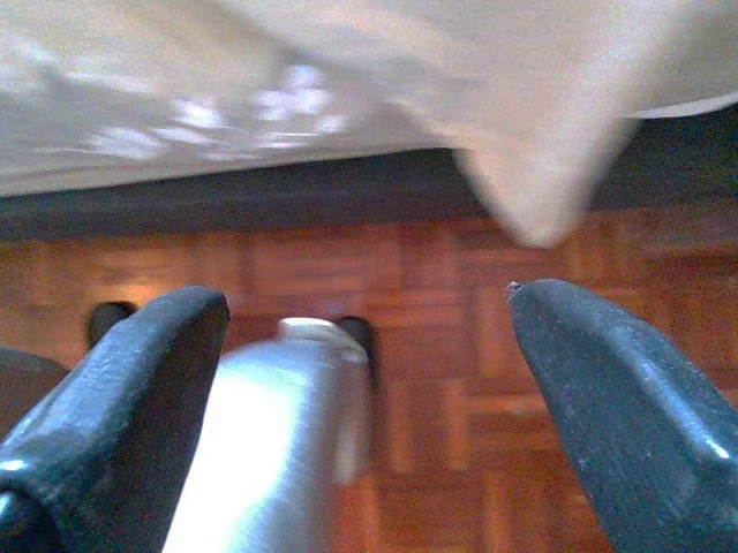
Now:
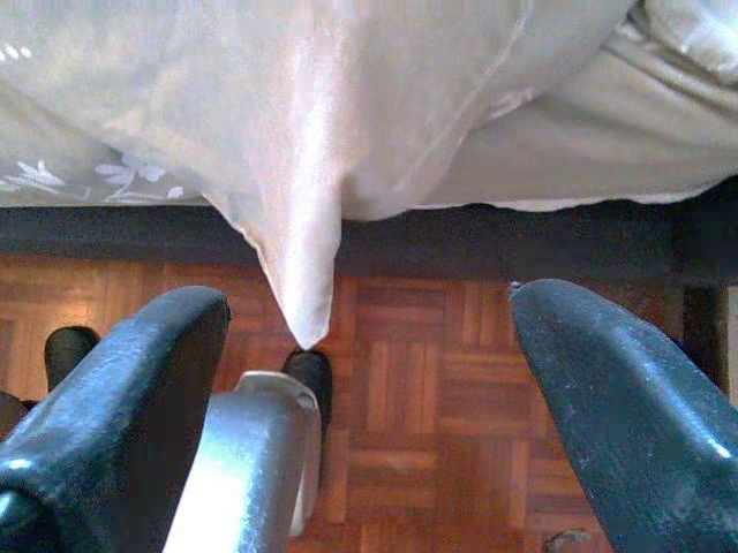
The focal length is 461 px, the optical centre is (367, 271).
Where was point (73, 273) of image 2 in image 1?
[172, 248]
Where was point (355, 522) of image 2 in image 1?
[478, 469]
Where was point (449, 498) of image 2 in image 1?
hidden
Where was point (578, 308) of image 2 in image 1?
on the gripper
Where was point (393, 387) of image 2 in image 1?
[505, 331]
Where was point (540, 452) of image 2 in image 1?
hidden
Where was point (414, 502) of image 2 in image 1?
[536, 444]
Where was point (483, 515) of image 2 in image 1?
hidden
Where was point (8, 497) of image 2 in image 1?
on the gripper
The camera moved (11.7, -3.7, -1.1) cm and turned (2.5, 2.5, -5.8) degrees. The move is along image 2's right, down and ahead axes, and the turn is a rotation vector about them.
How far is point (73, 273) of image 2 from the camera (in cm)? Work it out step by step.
Match in image 1: (172, 248)
Lens distortion: small
Corrected for the turn = (172, 248) rotated by (-2.5, -2.5, 5.8) degrees = (151, 247)
Disparity in x = 151 - 73 = 78 px
Pixels from centre = 151 - 367 = -216 px
Depth = (focal length × move right - pixels from centre × move ahead) / disparity = (461 × 11.7 - (-216) × (-1.1)) / 78 = (5393.7 - 237.6) / 78 = 5156.1 / 78 = 66.1 cm
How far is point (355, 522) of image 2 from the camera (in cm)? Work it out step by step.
Match in image 1: (478, 469)
Lens distortion: small
Corrected for the turn = (478, 469) rotated by (-2.5, -2.5, 5.8) degrees = (437, 501)
Disparity in x = 437 - 355 = 82 px
Pixels from centre = 437 - 367 = 70 px
Depth = (focal length × move right - pixels from centre × move ahead) / disparity = (461 × 11.7 - 70 × (-1.1)) / 82 = (5393.7 - (-77)) / 82 = 5470.7 / 82 = 66.7 cm
